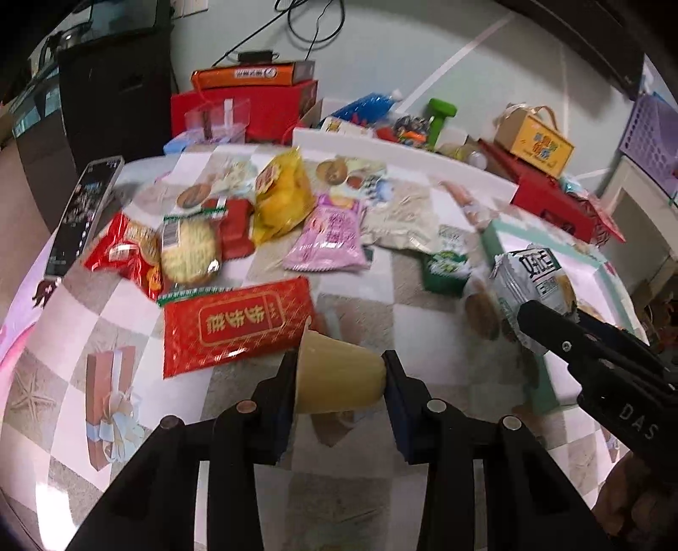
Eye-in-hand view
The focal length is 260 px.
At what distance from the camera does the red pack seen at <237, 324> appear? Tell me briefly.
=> Looking through the camera, the red pack seen at <237, 324> is about 166 mm away.
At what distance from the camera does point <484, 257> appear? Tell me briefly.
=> Looking through the camera, point <484, 257> is about 272 mm away.
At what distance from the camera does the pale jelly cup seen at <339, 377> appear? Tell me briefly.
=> Looking through the camera, the pale jelly cup seen at <339, 377> is about 93 mm away.
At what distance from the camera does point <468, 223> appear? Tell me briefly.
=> Looking through the camera, point <468, 223> is about 304 mm away.
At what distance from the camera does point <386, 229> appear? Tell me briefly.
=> Looking through the camera, point <386, 229> is about 233 mm away.
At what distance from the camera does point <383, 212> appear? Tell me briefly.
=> Looking through the camera, point <383, 212> is about 254 mm away.
